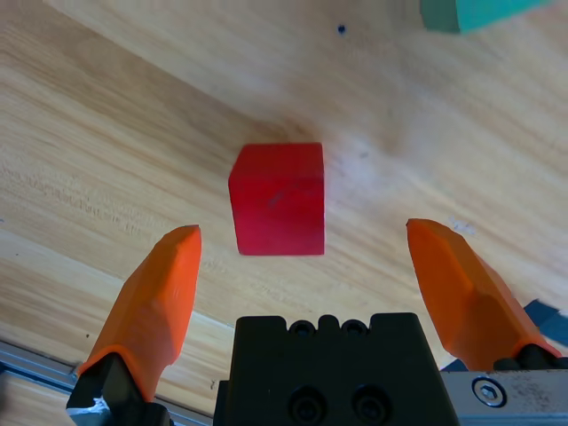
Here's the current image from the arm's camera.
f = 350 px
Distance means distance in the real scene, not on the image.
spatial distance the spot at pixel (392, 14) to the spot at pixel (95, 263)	219 millimeters
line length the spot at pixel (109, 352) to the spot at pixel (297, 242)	82 millimeters
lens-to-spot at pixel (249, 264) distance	217 millimeters
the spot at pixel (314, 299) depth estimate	229 millimeters
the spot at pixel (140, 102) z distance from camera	170 millimeters
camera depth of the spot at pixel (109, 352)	79 millimeters
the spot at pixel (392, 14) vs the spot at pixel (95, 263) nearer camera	the spot at pixel (392, 14)
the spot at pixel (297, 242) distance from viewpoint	144 millimeters
